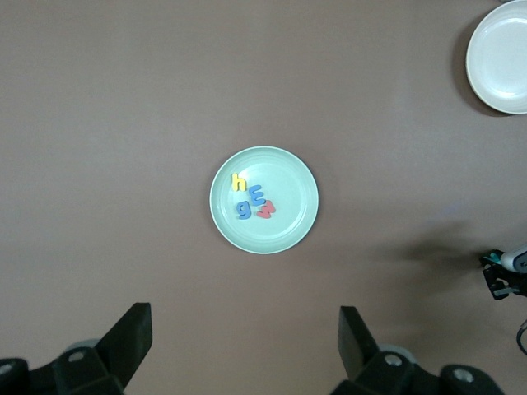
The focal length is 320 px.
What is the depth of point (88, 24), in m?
0.59
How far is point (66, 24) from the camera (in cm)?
58.5
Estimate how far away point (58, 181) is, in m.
0.61
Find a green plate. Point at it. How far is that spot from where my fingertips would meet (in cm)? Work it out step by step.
Where the fingertips would meet: pixel (246, 321), depth ≈ 16.4 cm
Green plate: pixel (290, 174), depth ≈ 60.0 cm
Ahead = object depth − fingertip depth = 60.0 − 16.4 = 43.6 cm
Right of the fingertips ≈ 5.6 cm
Down from the fingertips ≈ -11.1 cm
Distance = √(ahead² + right² + down²) = √(43.6² + 5.6² + (-11.1)²) = 45.3 cm
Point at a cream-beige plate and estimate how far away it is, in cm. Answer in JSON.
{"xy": [501, 53], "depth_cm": 58.6}
